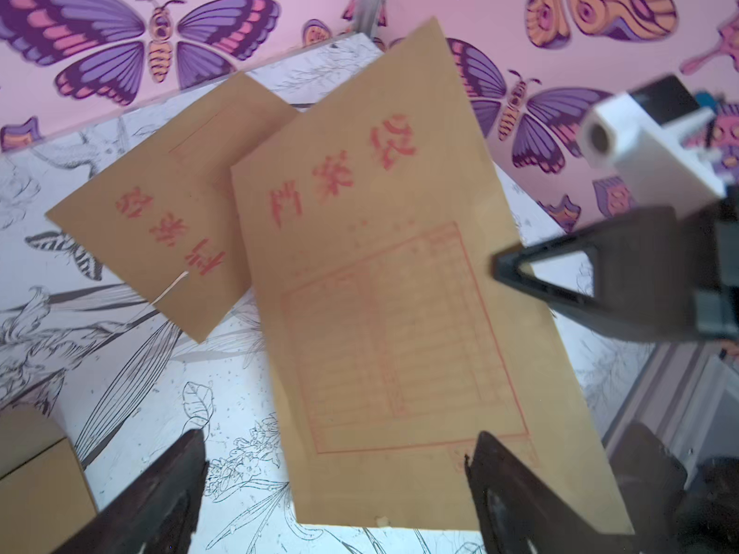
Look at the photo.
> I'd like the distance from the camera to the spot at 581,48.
Roughly 18 inches.
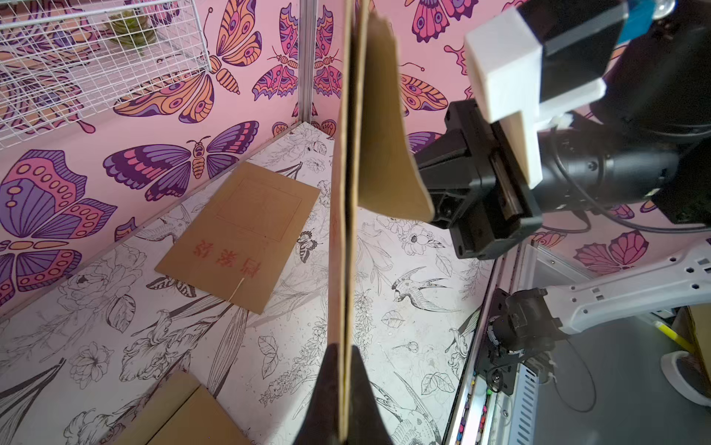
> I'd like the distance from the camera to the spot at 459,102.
Roughly 8 inches.
